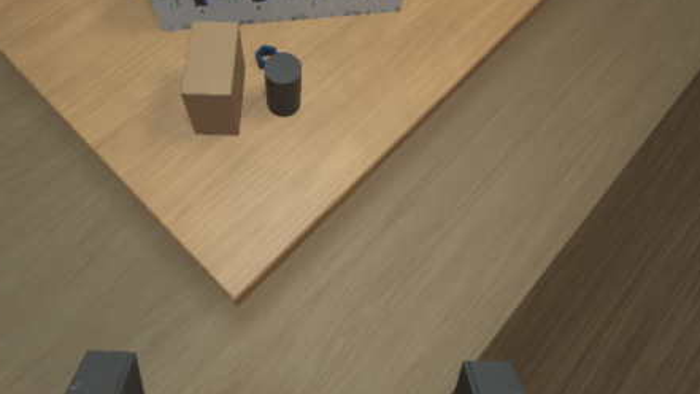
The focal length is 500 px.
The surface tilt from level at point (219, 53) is 0 degrees.
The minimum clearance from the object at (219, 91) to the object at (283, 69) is 0.8 inches.
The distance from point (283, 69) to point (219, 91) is 2.2 inches.
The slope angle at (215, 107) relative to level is 90 degrees.
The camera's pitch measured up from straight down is 22 degrees.
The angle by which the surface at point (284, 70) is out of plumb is 90 degrees.
